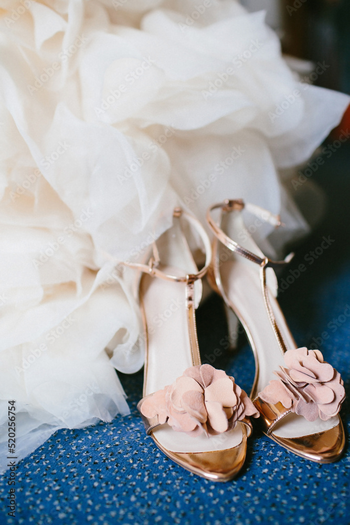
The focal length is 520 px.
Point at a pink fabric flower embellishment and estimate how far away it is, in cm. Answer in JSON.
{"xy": [200, 402], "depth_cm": 37.7}
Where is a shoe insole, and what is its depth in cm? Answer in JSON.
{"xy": [173, 340], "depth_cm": 47.6}
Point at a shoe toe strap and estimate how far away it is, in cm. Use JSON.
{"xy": [157, 423], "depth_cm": 39.1}
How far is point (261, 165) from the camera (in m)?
0.564
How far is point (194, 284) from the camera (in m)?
0.496
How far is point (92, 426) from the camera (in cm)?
44.3
